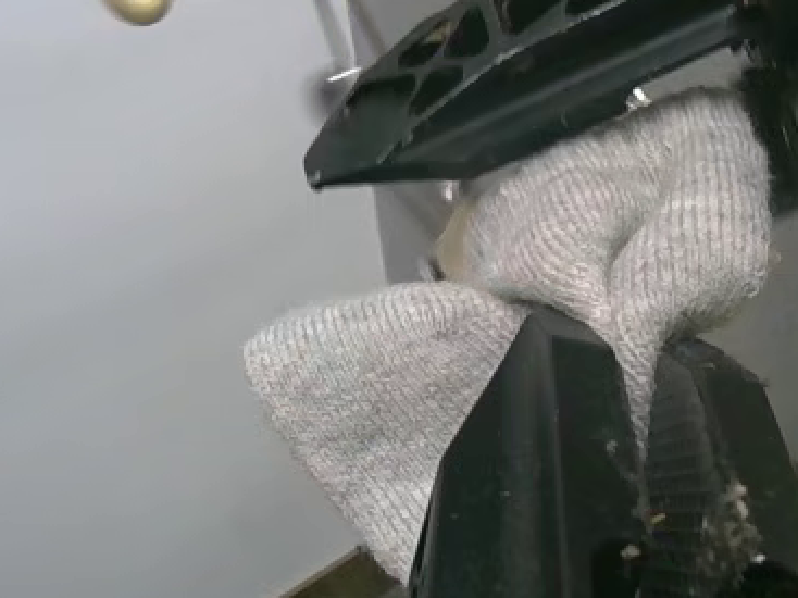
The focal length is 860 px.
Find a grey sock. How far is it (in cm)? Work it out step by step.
Location: (555, 270)
Edges: (300, 462), (770, 188)
Size in pixels = √((770 − 300)² + (462 − 188)²) = 544 px
Actual size ≈ 6.8 cm
Depth = focal length × actual size ÷ size in pixels = 860 × 6.8 ÷ 544 = 10.8 cm
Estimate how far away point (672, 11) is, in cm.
11.6
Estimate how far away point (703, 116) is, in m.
0.116
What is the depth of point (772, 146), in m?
0.129
